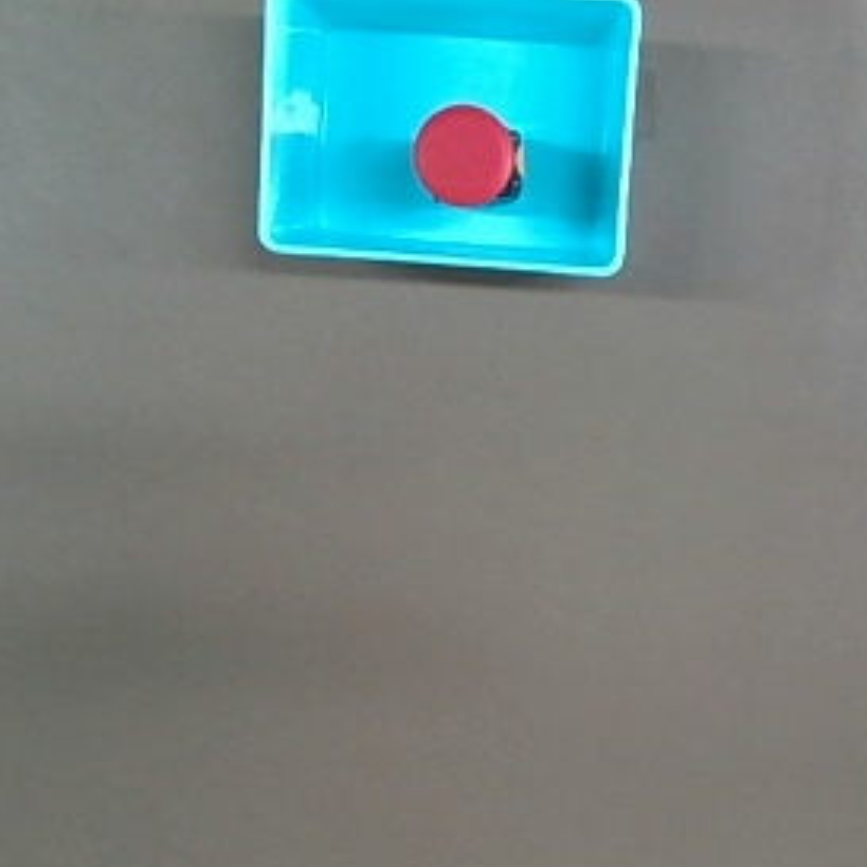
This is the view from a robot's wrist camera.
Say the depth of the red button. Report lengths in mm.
The red button sits 470 millimeters from the camera.
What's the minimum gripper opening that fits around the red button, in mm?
From the image, the width of the red button is estimated at 39 millimeters.
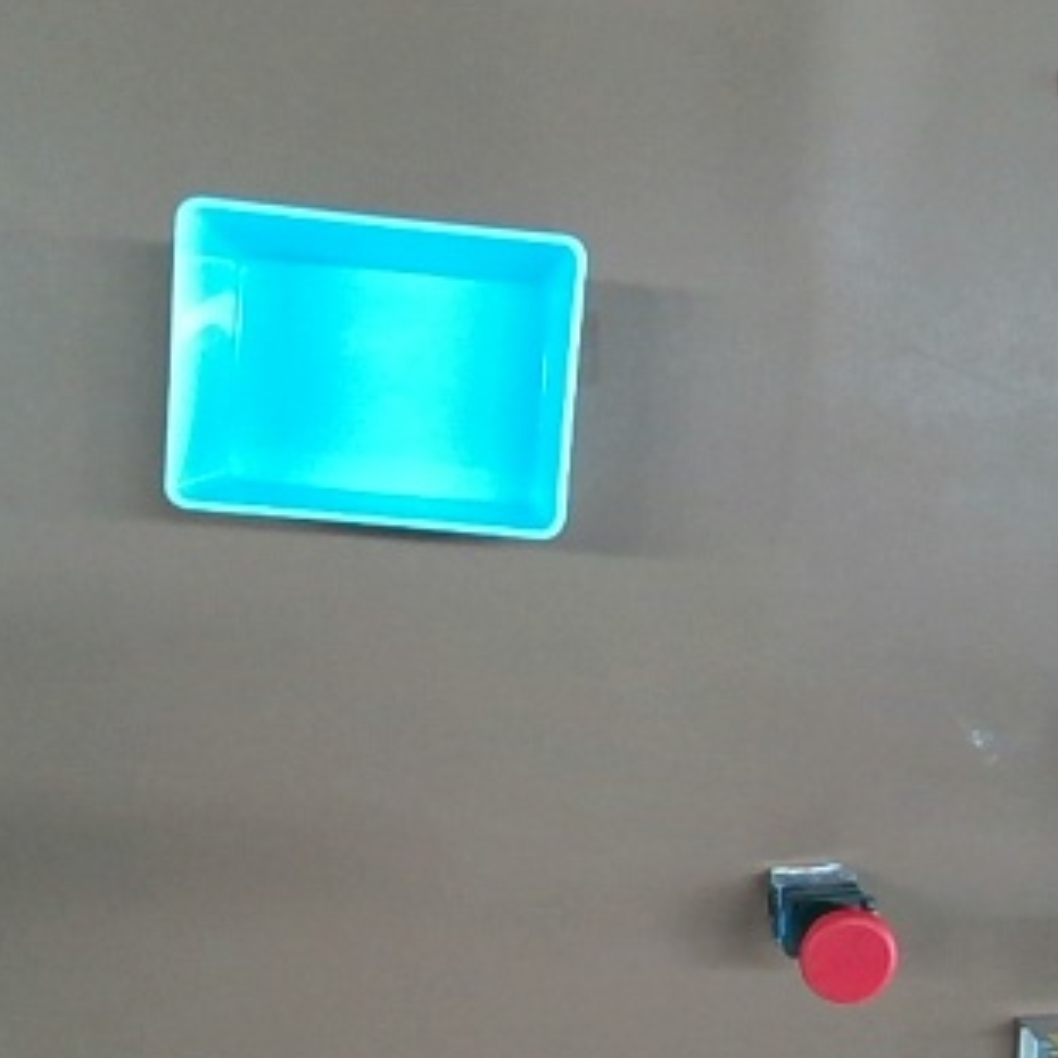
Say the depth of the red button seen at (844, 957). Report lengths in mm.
The red button seen at (844, 957) sits 515 millimeters from the camera.
